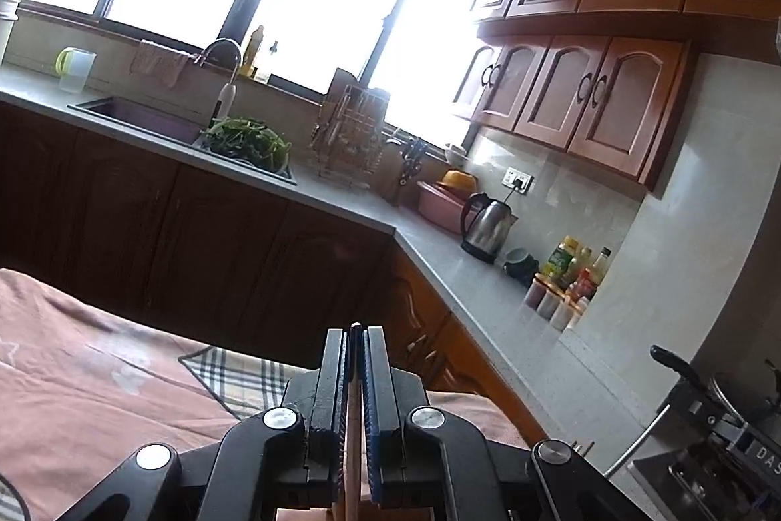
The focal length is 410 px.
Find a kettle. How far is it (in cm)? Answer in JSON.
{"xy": [486, 234], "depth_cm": 146.3}
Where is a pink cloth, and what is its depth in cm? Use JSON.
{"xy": [34, 385], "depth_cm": 29.7}
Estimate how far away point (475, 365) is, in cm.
81.3
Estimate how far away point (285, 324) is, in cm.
140.0
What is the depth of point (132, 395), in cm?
36.3
